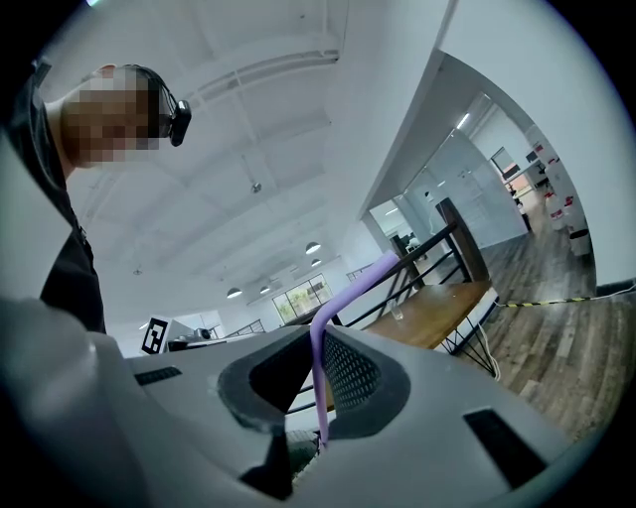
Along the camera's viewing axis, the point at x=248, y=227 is 428 centimeters out.
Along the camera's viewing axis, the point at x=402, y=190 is 400 centimeters out.
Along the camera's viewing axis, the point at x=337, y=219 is 515 centimeters out.
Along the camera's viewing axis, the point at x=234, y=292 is 461 centimeters out.
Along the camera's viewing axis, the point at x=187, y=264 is 399 centimeters out.
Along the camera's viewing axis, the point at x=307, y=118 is 211 centimeters out.
